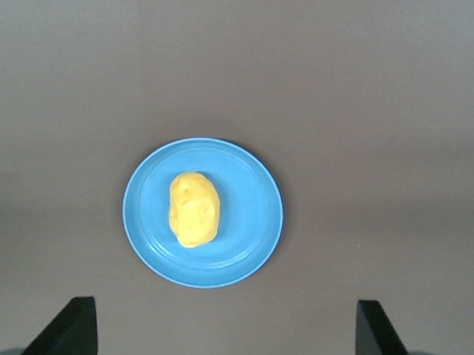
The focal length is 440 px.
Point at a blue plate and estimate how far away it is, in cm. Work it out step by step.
Position in the image: (250, 220)
Opposite edges: (123, 212), (282, 212)
Apparent span = 282 - 123 = 159 px
True span: about 19.8 cm
Depth = focal length * true span / apparent span = 440 * 19.8 / 159 = 54.8 cm
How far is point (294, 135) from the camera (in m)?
0.543
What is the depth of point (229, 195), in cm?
55.4
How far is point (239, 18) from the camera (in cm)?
51.3
